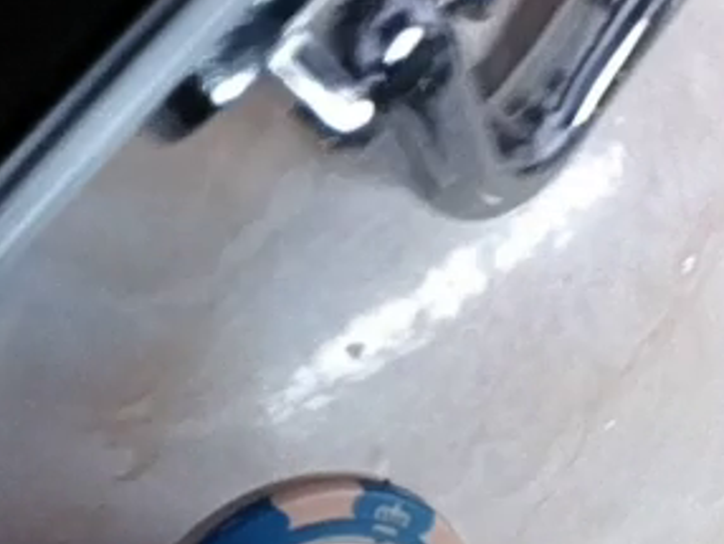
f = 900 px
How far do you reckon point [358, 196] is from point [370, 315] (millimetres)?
13 mm

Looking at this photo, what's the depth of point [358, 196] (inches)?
4 in

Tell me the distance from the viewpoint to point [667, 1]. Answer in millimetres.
94 mm

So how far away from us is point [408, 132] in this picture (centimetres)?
7 cm

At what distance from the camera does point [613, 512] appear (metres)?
0.12 m

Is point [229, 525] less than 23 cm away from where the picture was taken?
yes

